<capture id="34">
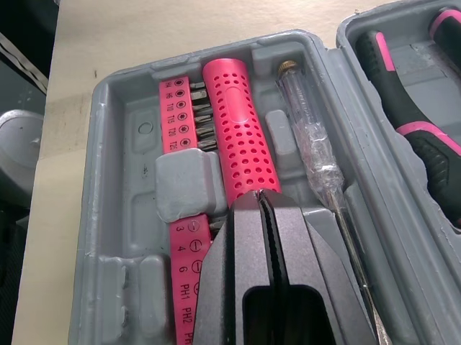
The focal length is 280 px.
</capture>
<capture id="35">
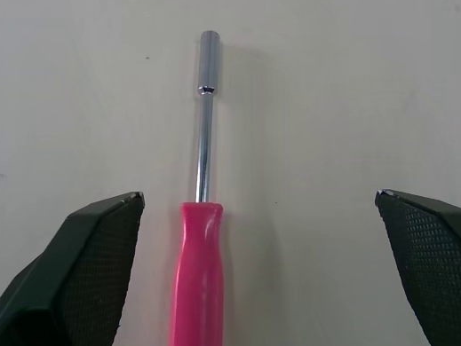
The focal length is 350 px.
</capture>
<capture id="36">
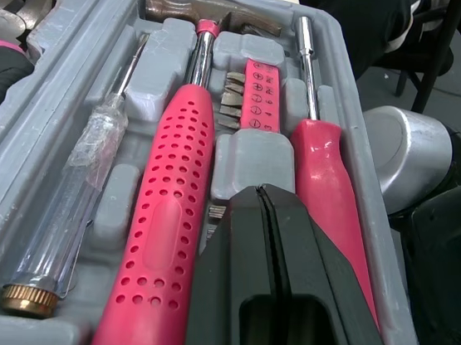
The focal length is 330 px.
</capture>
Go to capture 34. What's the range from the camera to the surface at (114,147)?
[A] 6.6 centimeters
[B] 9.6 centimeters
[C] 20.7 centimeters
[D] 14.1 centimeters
D
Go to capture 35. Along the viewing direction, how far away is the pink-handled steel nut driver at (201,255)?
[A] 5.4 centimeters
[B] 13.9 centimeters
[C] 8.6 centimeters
B
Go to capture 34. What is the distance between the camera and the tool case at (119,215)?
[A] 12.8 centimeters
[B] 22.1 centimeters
A
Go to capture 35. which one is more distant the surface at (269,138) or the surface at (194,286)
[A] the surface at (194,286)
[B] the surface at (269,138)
B
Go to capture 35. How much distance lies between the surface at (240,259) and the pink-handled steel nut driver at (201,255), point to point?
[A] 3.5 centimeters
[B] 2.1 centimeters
B
